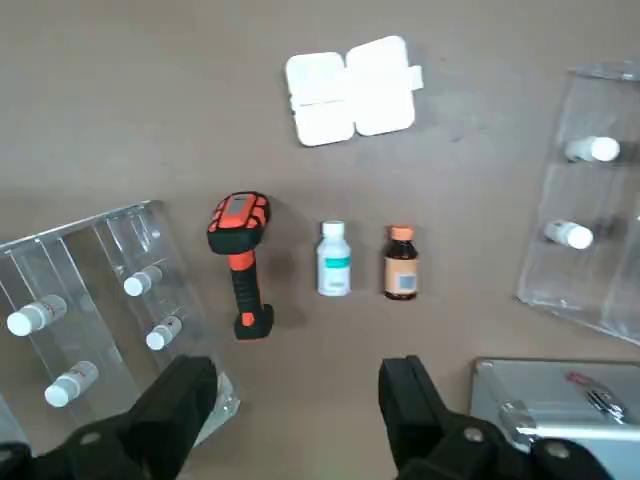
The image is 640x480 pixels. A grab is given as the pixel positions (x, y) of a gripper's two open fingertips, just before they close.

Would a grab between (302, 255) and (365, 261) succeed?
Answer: Yes

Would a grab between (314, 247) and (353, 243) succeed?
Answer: Yes

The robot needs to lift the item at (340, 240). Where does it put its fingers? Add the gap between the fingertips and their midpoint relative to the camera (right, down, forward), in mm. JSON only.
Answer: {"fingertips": [[312, 254], [356, 254]], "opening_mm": 63, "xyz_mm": [16, 15, 545]}

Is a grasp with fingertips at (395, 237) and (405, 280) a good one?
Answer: No

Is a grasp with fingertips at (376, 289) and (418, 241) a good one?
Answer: Yes

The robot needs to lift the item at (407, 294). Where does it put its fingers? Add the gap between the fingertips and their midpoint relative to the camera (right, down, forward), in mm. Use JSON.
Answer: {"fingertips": [[377, 259], [422, 259]], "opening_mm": 63, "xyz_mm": [107, 22, 540]}

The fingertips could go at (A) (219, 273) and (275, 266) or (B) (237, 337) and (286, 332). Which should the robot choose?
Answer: A

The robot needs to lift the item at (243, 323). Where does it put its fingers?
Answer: [[228, 267], [266, 263]]

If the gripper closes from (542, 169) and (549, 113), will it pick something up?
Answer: No

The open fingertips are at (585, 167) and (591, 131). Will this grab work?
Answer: Yes

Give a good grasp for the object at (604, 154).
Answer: [[585, 169], [591, 129]]

